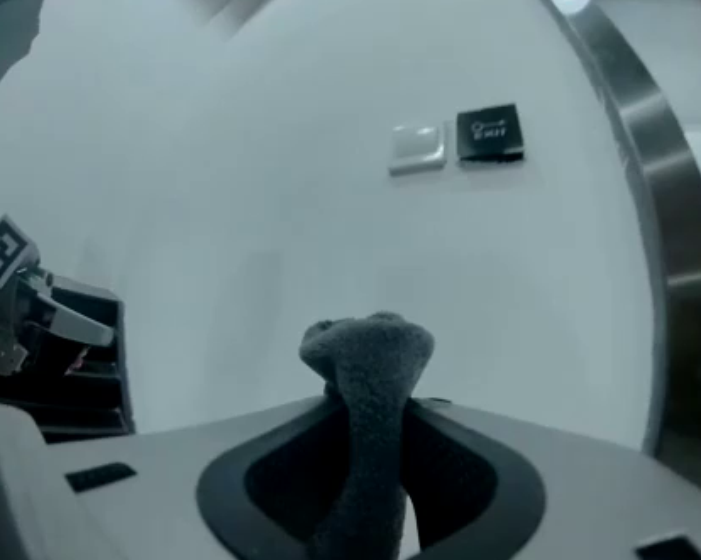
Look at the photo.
**Question:** What is the distance between the camera and pixel (x=280, y=283)?
A. 20 cm
B. 43 cm
**Answer:** B. 43 cm

**Question:** For this image, is the camera closer to pixel (x=280, y=153) or not, when compared with pixel (x=540, y=269)?
A. No
B. Yes
**Answer:** A. No

**Question:** Tell me how far it is between pixel (x=563, y=114) and pixel (x=518, y=376).
A. 51 cm
B. 31 cm
C. 136 cm
D. 83 cm
**Answer:** B. 31 cm

**Question:** Checking: how far is pixel (x=518, y=376) from my camera right now?
A. 20 cm
B. 30 cm
C. 45 cm
**Answer:** A. 20 cm

**Question:** Distance of pixel (x=532, y=197) from camera < 50 cm?
A. Yes
B. No
**Answer:** A. Yes

